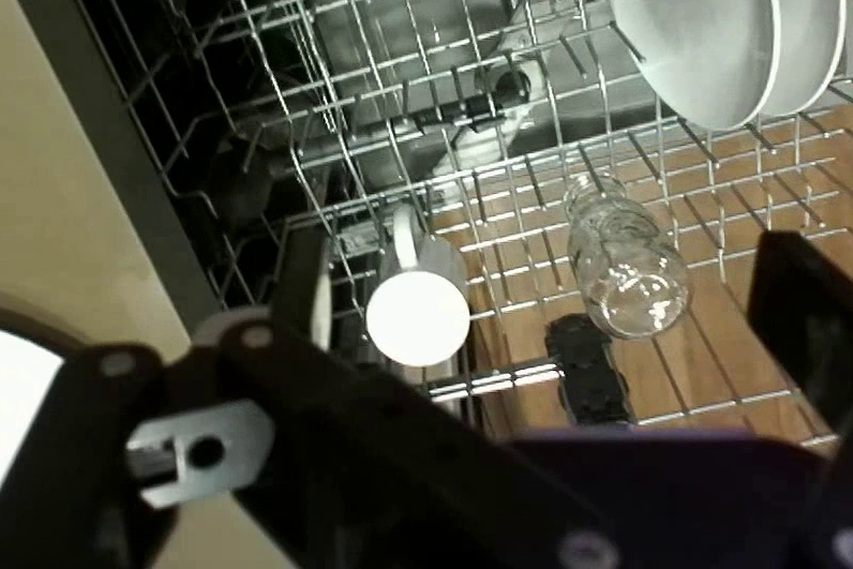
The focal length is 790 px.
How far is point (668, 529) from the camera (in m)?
0.082
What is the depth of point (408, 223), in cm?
62.5
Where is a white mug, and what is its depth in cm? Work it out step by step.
Pixel: (419, 308)
Endpoints: (379, 277), (466, 302)
Size in the image = √((466 - 379)² + (302 - 277)²) = 91 px
True size ≈ 7.1 cm
Distance = focal length · true size / size in the image = 790 · 7.1 / 91 = 61.6 cm
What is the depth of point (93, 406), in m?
0.099
